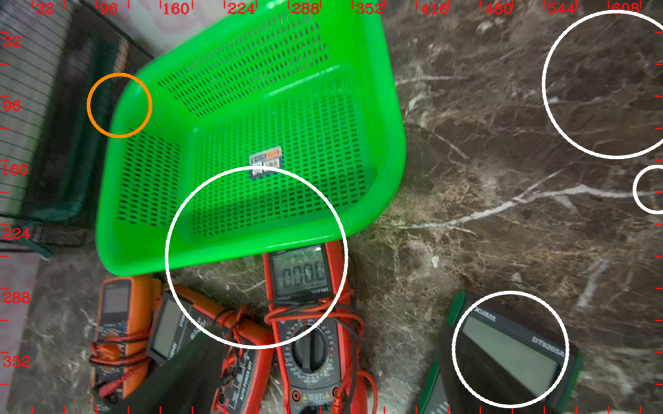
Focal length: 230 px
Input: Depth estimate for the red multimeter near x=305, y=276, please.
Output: 22.6 centimetres
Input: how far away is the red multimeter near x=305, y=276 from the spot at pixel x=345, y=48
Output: 26.8 centimetres
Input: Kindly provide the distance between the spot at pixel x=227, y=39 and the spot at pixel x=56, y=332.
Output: 59.9 centimetres
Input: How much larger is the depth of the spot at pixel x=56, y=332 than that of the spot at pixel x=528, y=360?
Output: 27.0 centimetres
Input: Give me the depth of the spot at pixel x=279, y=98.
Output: 34.8 centimetres
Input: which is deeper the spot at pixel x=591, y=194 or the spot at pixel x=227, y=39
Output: the spot at pixel x=227, y=39
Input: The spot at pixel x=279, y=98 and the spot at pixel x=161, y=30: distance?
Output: 26.0 centimetres
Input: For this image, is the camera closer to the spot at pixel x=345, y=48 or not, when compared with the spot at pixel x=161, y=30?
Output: yes
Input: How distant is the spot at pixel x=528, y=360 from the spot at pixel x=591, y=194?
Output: 14.4 centimetres
